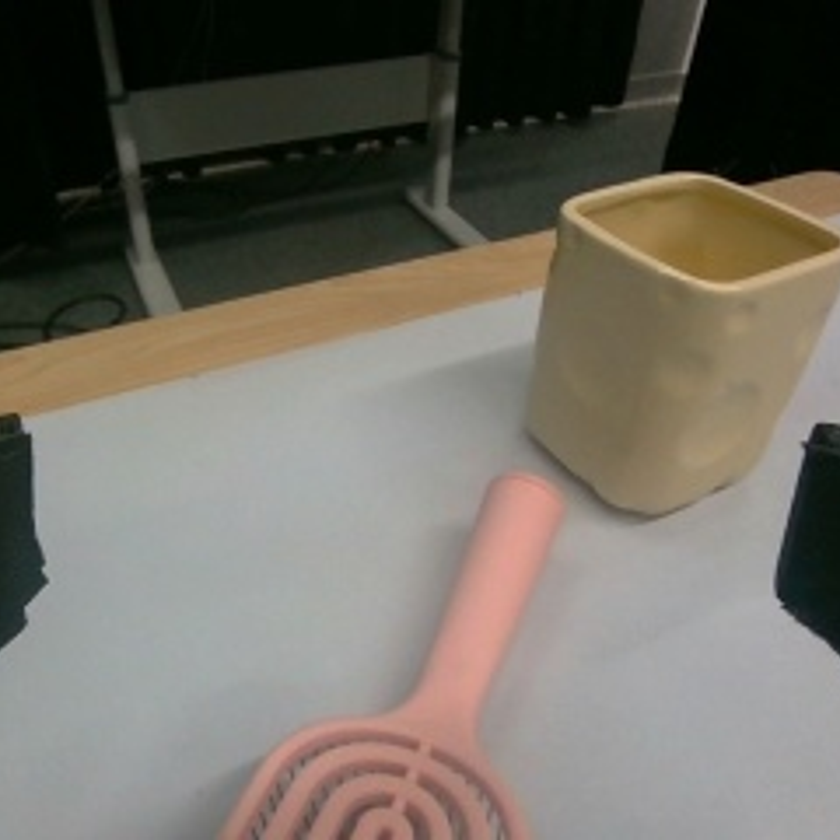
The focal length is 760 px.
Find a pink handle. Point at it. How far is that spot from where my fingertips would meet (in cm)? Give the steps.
Where the fingertips would meet: at (405, 465), depth: about 11.2 cm
Pink handle: at (519, 516), depth: about 26.7 cm
Ahead = object depth - fingertip depth = 26.7 - 11.2 = 15.5 cm
Right of the fingertips: about 5.5 cm
Down from the fingertips: about 2.7 cm
Total distance = sqrt(ahead^2 + right^2 + down^2) = sqrt(15.5^2 + 5.5^2 + 2.7^2) = 16.7 cm
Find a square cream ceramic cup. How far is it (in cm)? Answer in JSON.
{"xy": [698, 390], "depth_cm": 26.2}
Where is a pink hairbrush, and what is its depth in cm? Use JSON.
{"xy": [383, 778], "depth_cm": 20.0}
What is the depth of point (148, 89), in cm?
153.5
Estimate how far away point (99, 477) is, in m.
0.33
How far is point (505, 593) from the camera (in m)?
0.25
